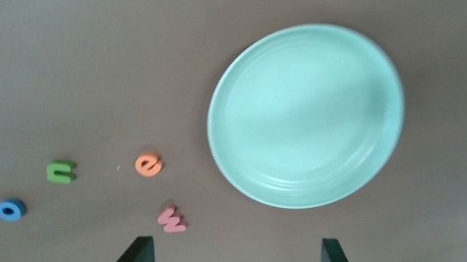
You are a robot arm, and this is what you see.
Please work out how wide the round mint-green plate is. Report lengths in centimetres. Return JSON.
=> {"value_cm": 19.8}
